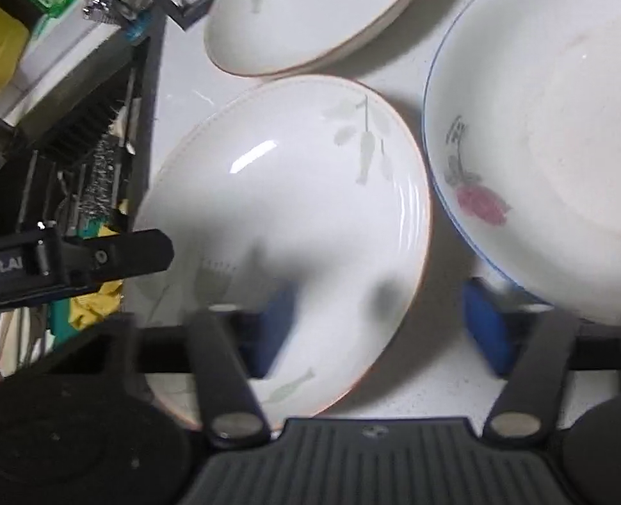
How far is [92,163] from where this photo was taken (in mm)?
584

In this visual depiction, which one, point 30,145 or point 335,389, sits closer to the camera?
point 335,389

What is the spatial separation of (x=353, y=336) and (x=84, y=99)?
468 mm

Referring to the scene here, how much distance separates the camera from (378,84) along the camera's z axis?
264mm

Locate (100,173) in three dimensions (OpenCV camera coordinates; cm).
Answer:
(-23.3, -7.8, 48.3)

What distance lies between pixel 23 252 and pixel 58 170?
521 millimetres

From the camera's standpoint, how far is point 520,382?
6.6cm

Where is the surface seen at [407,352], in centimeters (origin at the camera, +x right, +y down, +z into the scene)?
(4.2, 4.5, 20.5)

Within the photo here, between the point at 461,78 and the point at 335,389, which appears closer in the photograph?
the point at 335,389

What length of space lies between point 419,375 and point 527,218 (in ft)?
0.268

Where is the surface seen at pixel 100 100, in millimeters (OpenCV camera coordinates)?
(-259, -169, 511)

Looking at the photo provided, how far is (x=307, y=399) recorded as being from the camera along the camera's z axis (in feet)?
0.628

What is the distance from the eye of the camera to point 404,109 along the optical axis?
24.8 centimetres

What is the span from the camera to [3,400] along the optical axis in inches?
2.35

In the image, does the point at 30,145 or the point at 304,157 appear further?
the point at 30,145

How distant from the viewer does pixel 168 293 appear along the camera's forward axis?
0.893 ft

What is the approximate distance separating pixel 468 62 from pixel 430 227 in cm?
9.0

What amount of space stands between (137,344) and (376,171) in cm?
16.8

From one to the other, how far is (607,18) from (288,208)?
20.3 centimetres

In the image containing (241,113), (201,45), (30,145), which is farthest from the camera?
(30,145)

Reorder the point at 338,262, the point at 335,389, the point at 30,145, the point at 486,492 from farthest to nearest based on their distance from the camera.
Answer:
the point at 30,145, the point at 338,262, the point at 335,389, the point at 486,492

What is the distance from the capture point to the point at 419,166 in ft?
0.619

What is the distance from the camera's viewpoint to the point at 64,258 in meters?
0.164
